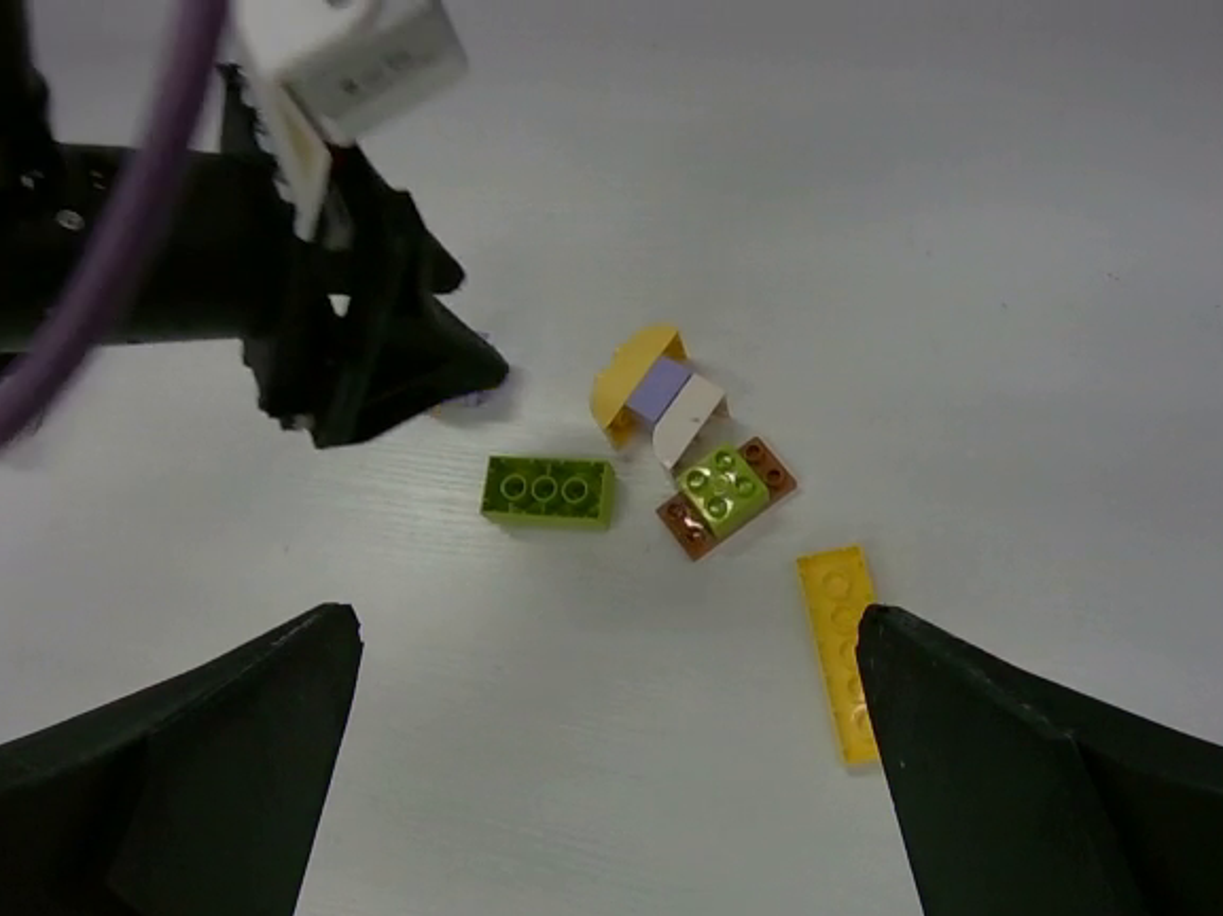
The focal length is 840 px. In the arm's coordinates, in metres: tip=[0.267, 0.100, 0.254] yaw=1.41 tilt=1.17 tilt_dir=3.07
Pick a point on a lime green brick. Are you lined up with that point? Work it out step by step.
Lime green brick: pixel (547, 492)
Where the gripper would land, going straight down: (729, 714)
Offset right in the image ≈ -0.086 m
Offset up in the image ≈ 0.112 m
Image right, in the arm's axes = (cos(yaw), sin(yaw)) = (cos(1.41), sin(1.41)) = (0.160, 0.987)
Image up, in the arm's axes = (-sin(yaw), cos(yaw)) = (-0.987, 0.160)
Move = offset right * image right + offset up * image up = -0.086 * (0.160, 0.987) + 0.112 * (-0.987, 0.160) = (-0.124, -0.067) m
New position = tip + move = (0.267, 0.100) + (-0.124, -0.067) = (0.143, 0.033) m
Distance to move = sqrt((-0.124)^2 + (-0.067)^2) = 0.141 m
Lined up (within 0.02 m)? 0.141 >= 0.02, so no
